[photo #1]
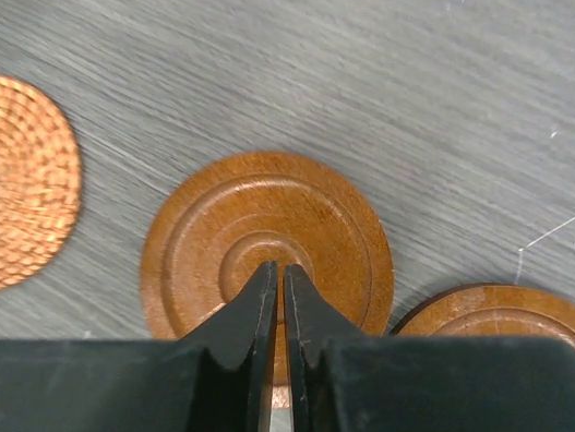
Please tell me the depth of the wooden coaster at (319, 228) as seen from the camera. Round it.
0.18 meters.
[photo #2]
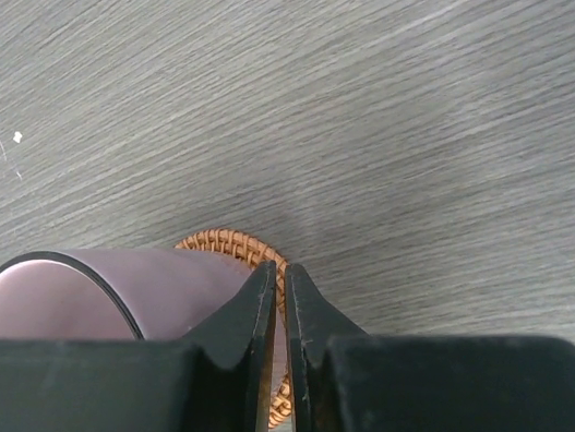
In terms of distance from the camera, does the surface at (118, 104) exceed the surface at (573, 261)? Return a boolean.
True
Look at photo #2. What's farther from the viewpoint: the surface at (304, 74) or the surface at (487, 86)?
The surface at (304, 74).
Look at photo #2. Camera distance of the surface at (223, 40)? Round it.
0.21 meters.
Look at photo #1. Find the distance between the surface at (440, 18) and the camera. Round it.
0.20 meters.
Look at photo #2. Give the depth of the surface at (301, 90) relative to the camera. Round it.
0.19 meters.
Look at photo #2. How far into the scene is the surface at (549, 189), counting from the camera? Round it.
0.15 meters.
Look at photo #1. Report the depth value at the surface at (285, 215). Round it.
0.18 meters.
